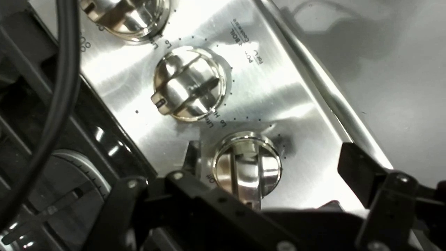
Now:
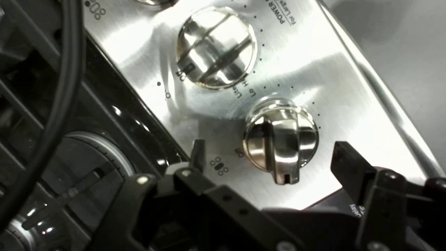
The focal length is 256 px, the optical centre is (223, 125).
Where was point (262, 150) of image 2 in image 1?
[228, 177]
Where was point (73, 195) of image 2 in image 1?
[52, 212]
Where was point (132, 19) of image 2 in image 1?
[114, 53]
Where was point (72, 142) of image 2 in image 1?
[55, 161]
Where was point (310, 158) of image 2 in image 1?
[273, 187]
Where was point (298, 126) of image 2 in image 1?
[263, 157]
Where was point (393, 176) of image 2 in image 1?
on the gripper
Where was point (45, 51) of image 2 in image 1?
[32, 79]
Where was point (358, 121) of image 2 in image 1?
[320, 153]
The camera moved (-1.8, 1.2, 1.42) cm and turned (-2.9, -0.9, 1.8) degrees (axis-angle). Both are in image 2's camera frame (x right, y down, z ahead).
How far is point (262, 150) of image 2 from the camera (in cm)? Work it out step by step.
Same point in image 1: (228, 177)
Lens distortion: small
Without the rotation = (228, 177) rotated by (2.9, 0.9, -1.8) degrees = (233, 163)
Parallax in x = 233 - 262 = -29 px
Pixels from centre = 233 - 223 = 10 px
Depth = (focal length * move right - pixels from centre * move ahead) / parallax = (256 * (-1.8) - 10 * 1.42) / (-29) = (-460.8 - 14.2) / (-29) = -475 / (-29) = 16.4 cm
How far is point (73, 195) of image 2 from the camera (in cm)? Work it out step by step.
Same point in image 1: (52, 212)
Lens distortion: small
Without the rotation = (52, 212) rotated by (2.9, 0.9, -1.8) degrees = (63, 202)
Parallax in x = 63 - 73 = -10 px
Pixels from centre = 63 - 223 = -160 px
Depth = (focal length * move right - pixels from centre * move ahead) / parallax = (256 * (-1.8) - (-160) * 1.42) / (-10) = (-460.8 - (-227.2)) / (-10) = -233.6 / (-10) = 23.4 cm
